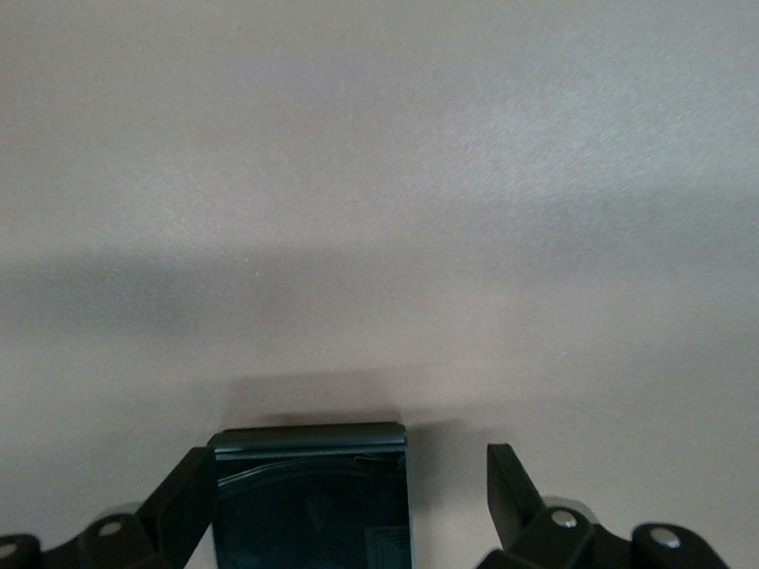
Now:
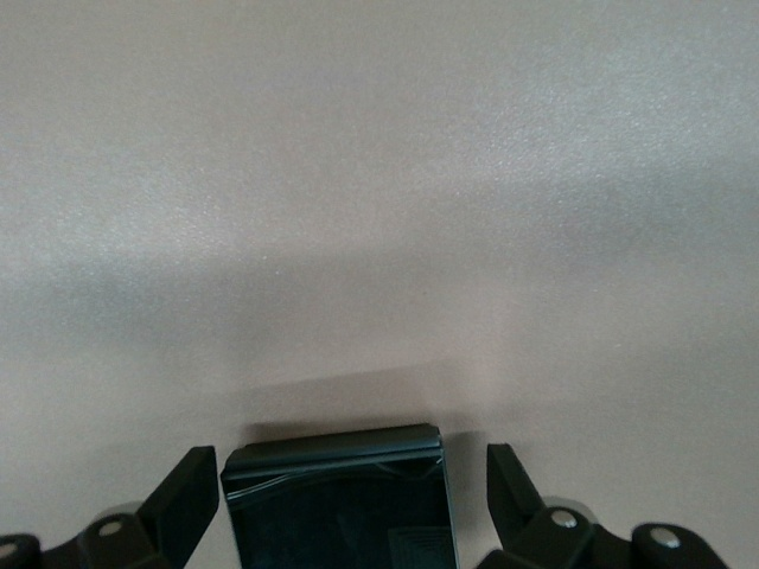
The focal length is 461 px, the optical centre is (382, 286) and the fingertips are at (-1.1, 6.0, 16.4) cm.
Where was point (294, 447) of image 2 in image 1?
[271, 436]
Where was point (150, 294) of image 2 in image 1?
[136, 288]
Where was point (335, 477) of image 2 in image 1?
[309, 472]
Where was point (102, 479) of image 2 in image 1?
[86, 461]
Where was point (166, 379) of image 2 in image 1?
[149, 368]
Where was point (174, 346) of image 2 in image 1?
[158, 338]
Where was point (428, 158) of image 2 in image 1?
[400, 175]
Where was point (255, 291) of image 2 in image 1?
[236, 290]
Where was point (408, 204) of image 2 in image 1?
[380, 216]
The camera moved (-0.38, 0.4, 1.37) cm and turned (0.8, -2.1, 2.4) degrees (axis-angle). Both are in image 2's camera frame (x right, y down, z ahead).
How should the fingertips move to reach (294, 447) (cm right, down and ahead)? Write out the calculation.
Same point in image 1: (271, 436)
Lens distortion: small
Without the rotation = (271, 436) rotated by (-0.8, 2.1, -2.4) degrees = (295, 446)
Disparity in x = 295 - 294 = 1 px, too small to triangulate
Depth: about 14.7 cm
Right of the camera = (x - centre x) * depth / focal length = (294 - 382) * 14.7 / 461 = -2.8 cm
Down from the camera = (y - centre y) * depth / focal length = (447 - 286) * 14.7 / 461 = 5.1 cm
Offset = (right, down, depth) - fingertips = (-2.8, 5.1, 14.7) - (-1.1, 6.0, 16.4) = (-1.7, -0.9, -1.7) cm
Between the fingers? maybe
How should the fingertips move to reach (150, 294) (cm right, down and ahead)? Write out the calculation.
Same point in image 1: (136, 288)
Lens distortion: small
Without the rotation = (136, 288) rotated by (-0.8, 2.1, -2.4) degrees = (158, 304)
Disparity in y = 304 - 294 = 10 px
Pixels from centre = 304 - 286 = 18 px
Depth = (focal length * move down - pixels from centre * move ahead) / disparity = (461 * 0.4 - 18 * 1.37) / 10 = (184.4 - 24.66) / 10 = 159.74 / 10 = 16.0 cm
Right of the camera = (x - centre x) * depth / focal length = (150 - 382) * 16.0 / 461 = -8.1 cm
Down from the camera = (y - centre y) * depth / focal length = (294 - 286) * 16.0 / 461 = 0.3 cm
Offset = (right, down, depth) - fingertips = (-8.1, 0.3, 16.0) - (-1.1, 6.0, 16.4) = (-7.0, -5.7, -0.4) cm
Between the fingers? no
